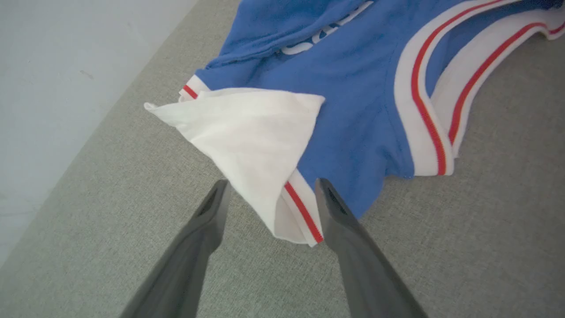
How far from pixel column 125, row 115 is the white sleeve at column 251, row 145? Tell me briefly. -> 181 mm or so.
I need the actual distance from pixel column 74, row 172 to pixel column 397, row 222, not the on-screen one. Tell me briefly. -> Roughly 319 mm.
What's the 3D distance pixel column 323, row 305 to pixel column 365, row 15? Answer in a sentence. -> That's roughly 211 mm.
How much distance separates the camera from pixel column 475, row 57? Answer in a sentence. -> Its depth is about 150 mm.
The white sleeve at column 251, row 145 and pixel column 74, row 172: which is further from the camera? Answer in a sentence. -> I think pixel column 74, row 172.
